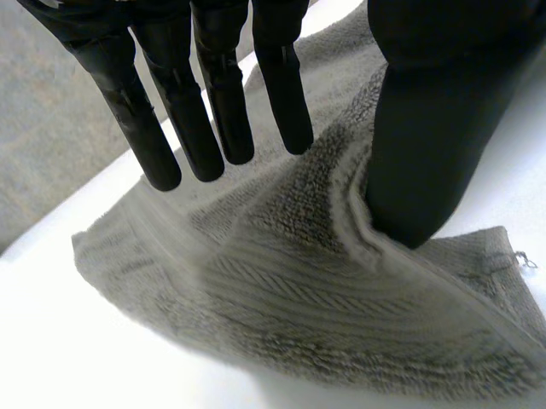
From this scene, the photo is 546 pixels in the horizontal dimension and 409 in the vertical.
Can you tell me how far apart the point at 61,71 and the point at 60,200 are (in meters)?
0.23

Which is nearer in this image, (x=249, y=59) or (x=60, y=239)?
(x=60, y=239)

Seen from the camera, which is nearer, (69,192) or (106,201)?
(106,201)

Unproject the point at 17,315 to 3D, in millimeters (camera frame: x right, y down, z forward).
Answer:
(-290, 123, 375)

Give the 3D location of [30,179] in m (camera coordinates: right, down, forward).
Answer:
(-0.427, -0.049, 0.582)

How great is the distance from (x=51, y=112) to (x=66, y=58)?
9.3 centimetres

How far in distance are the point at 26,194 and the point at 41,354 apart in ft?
1.26

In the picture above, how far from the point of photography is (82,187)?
24.28 inches

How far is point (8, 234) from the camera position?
59.4 cm

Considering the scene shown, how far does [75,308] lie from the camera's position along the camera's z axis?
13.41 inches

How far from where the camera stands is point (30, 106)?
1.799 ft

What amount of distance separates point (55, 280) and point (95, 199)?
0.594ft

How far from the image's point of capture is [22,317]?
36.9 cm

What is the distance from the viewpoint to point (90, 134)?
0.60m

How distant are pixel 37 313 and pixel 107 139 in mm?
351

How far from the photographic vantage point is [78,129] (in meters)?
0.59

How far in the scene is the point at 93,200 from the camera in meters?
0.54

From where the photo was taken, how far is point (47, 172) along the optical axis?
1.935ft

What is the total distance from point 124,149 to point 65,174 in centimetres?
11.1

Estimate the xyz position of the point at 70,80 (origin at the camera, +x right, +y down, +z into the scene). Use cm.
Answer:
(-34.3, -21.4, 56.0)

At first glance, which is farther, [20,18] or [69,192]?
[69,192]
